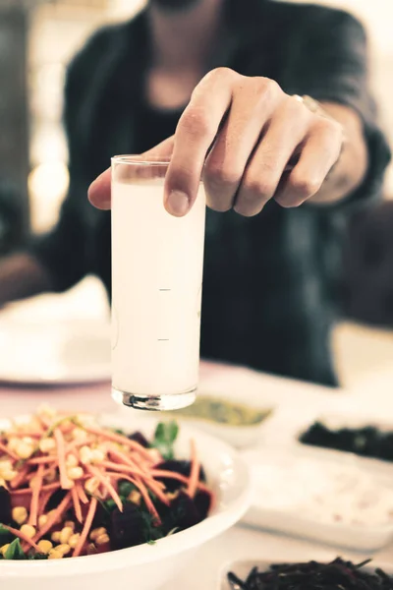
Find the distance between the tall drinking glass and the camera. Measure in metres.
0.578 m
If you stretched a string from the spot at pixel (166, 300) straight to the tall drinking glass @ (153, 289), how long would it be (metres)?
0.010 m
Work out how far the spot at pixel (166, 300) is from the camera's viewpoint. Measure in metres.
0.580 m
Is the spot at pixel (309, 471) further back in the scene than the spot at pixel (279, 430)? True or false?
false
